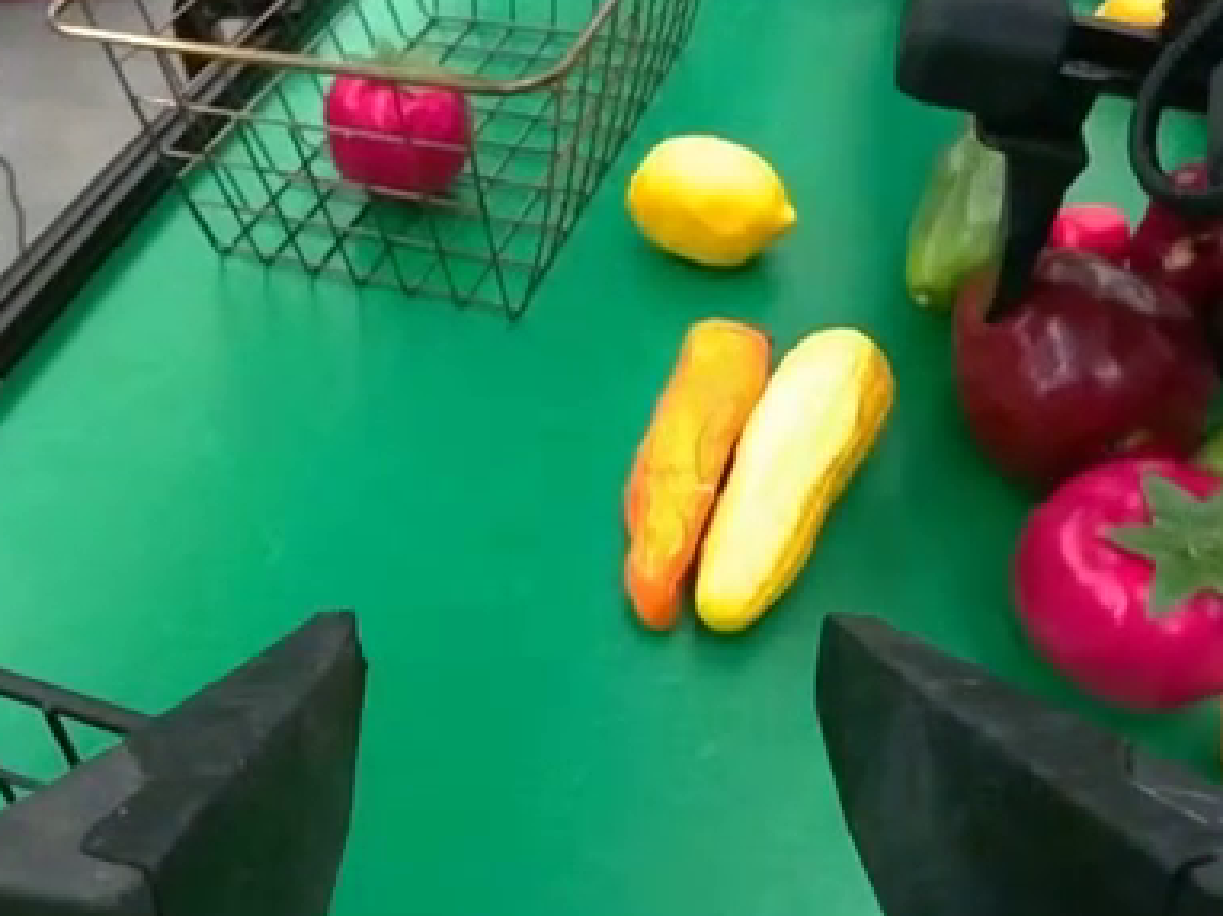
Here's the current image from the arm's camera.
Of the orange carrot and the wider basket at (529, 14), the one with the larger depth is the wider basket.
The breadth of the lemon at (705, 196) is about 6.4 centimetres.
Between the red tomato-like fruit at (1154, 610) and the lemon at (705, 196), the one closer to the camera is the red tomato-like fruit.
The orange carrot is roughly 2.9 centimetres across.
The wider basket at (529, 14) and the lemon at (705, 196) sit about 25.6 centimetres from each other.
